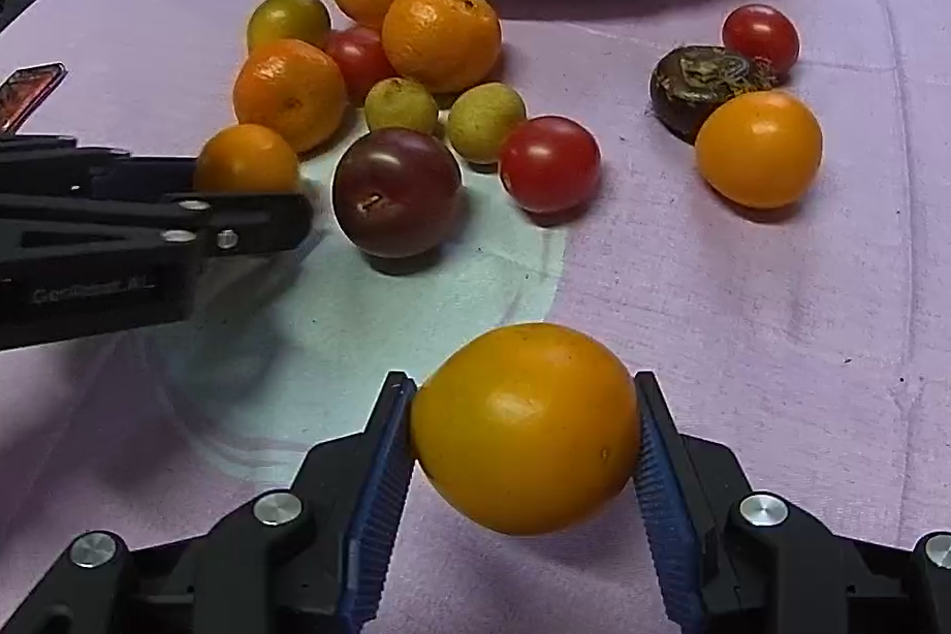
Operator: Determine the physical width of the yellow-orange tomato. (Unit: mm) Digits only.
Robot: 37
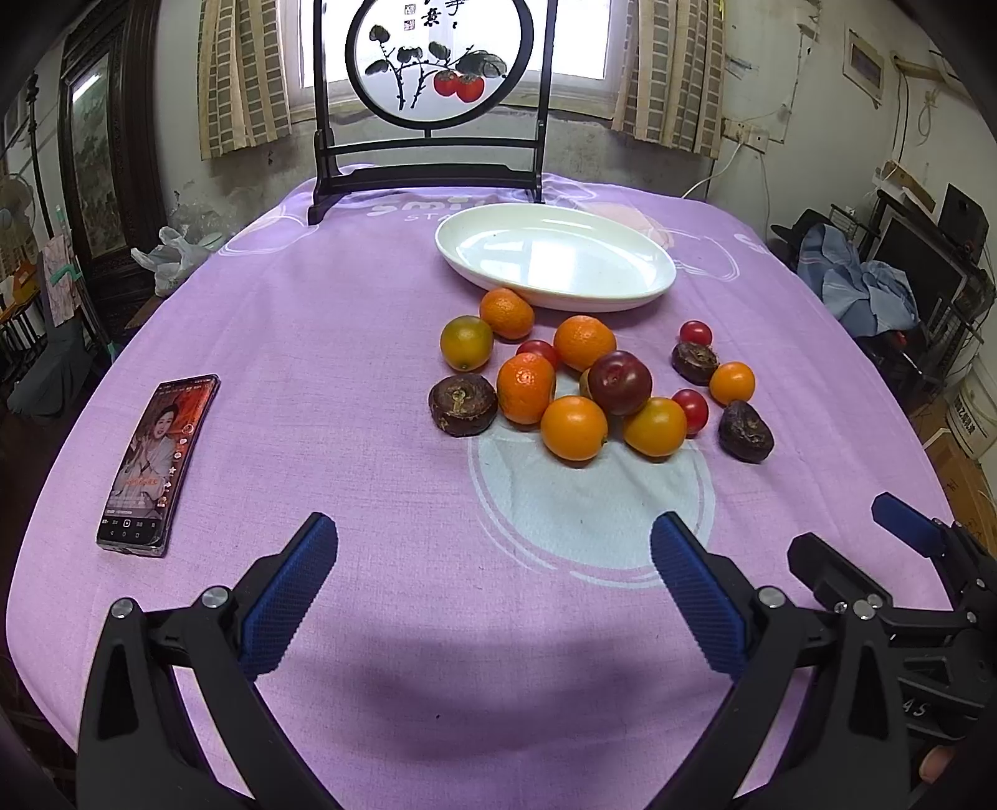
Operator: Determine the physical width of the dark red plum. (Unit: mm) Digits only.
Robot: 38
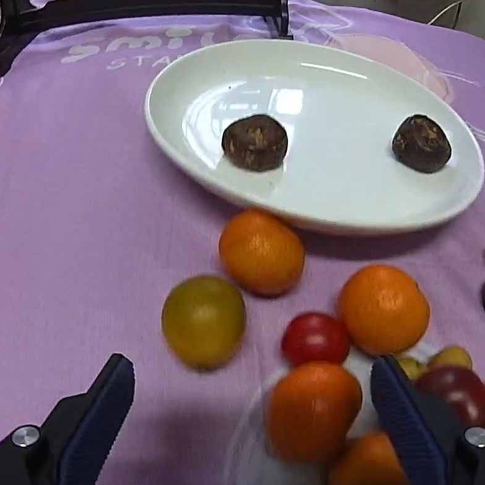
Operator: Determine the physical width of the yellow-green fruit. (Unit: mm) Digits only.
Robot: 36
